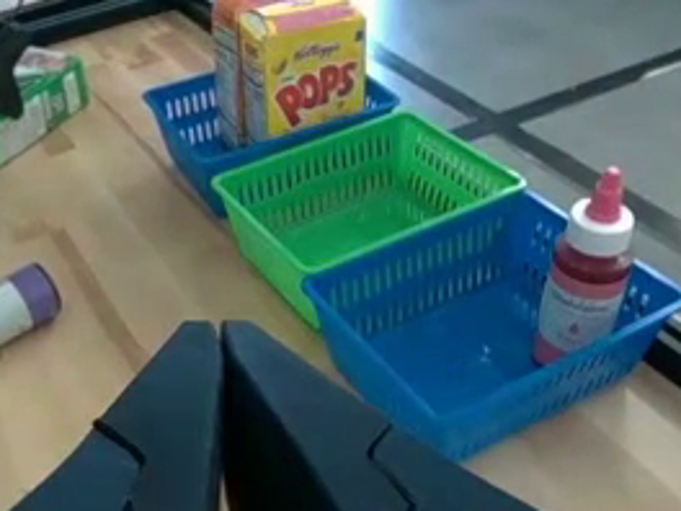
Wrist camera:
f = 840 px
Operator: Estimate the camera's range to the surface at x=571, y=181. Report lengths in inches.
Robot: 81.8 in
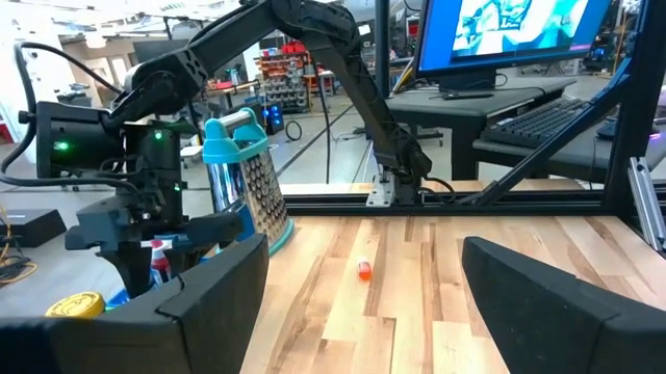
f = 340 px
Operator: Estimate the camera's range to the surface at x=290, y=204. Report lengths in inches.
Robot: 29.9 in
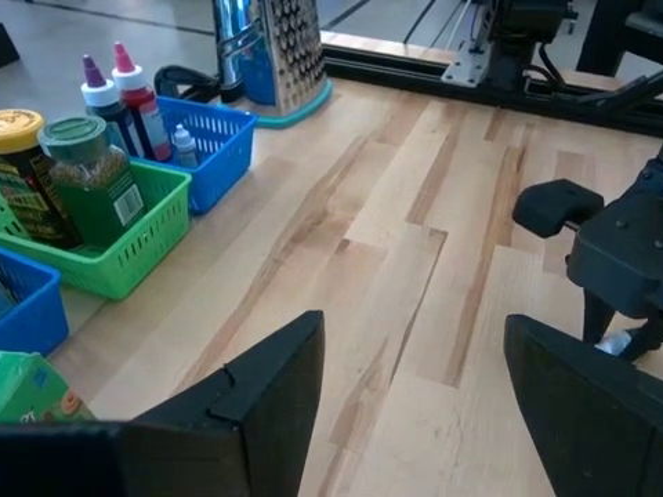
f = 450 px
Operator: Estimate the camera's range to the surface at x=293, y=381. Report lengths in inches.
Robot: 3.1 in
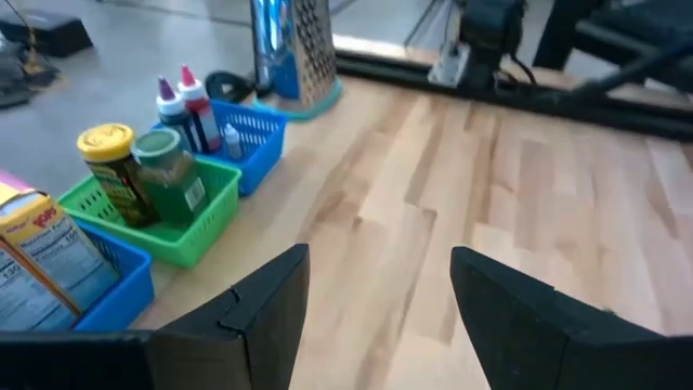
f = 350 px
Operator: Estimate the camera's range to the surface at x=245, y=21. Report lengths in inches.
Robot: 126.2 in
